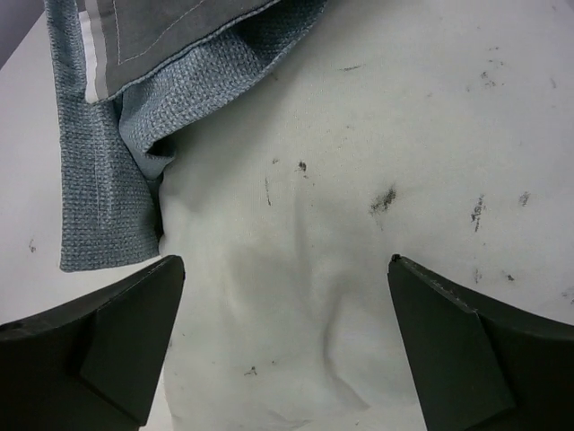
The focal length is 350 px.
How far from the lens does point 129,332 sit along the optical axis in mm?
100

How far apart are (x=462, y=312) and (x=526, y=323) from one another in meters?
0.01

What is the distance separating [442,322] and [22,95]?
0.63 m

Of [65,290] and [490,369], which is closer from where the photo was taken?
[490,369]

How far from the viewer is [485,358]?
0.07 m

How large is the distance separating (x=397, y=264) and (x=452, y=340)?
4.9 cm

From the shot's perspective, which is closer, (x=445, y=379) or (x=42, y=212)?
(x=445, y=379)

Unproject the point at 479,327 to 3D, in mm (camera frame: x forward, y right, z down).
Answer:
(78, 44, 25)

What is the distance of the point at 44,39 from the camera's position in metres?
0.54

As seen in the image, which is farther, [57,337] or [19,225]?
[19,225]

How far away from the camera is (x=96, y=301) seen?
0.10m

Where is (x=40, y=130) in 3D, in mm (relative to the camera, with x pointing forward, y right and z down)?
(481, -335, -115)

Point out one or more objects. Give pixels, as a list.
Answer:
- pillow (359,162)

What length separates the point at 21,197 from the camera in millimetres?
456

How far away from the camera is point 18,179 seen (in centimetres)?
46.7

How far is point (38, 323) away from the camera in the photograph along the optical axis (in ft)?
0.26

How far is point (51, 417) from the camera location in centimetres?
7.1
